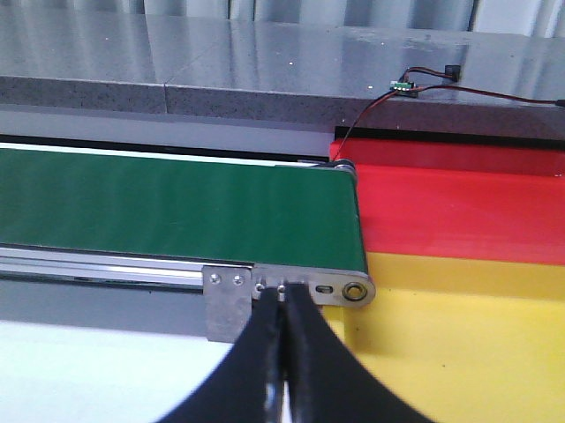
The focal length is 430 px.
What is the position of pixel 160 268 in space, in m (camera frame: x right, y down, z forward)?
(-0.081, 0.045, 0.294)

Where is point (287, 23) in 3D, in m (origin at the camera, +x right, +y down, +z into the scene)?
(0.018, -0.422, 1.035)

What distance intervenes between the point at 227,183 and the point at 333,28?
29.13 inches

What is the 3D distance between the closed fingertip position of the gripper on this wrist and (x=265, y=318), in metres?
0.03

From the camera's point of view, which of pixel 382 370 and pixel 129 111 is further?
pixel 129 111

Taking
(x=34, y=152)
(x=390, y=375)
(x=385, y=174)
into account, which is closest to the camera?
(x=390, y=375)

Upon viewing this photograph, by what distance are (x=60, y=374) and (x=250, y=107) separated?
0.37 meters

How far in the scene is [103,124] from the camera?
603mm

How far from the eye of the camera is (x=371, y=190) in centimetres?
52.3

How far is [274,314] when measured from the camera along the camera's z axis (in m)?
0.10

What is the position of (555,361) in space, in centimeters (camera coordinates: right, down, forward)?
(19.5, 11.4, 30.9)

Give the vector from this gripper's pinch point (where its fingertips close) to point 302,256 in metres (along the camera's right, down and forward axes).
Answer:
(0.013, 0.006, 0.181)

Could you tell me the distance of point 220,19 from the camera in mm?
1052

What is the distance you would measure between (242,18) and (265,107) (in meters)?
0.64

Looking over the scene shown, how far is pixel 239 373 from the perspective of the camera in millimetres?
74

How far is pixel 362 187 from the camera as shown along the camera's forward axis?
529mm

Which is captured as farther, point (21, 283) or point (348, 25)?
point (348, 25)

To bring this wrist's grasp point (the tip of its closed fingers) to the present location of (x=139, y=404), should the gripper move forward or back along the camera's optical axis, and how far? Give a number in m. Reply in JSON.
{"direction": "forward", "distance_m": 0.159}

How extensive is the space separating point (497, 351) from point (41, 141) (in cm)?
61.3

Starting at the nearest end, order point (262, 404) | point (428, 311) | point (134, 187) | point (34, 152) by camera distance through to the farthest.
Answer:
1. point (262, 404)
2. point (428, 311)
3. point (134, 187)
4. point (34, 152)

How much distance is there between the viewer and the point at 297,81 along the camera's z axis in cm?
59.0

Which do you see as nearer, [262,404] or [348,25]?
[262,404]

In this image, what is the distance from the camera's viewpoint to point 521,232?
0.46 metres

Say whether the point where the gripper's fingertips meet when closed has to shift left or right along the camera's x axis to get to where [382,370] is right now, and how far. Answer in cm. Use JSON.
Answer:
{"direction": "right", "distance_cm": 6.8}

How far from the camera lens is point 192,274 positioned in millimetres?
295

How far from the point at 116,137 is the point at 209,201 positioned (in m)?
0.32

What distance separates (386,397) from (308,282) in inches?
8.83
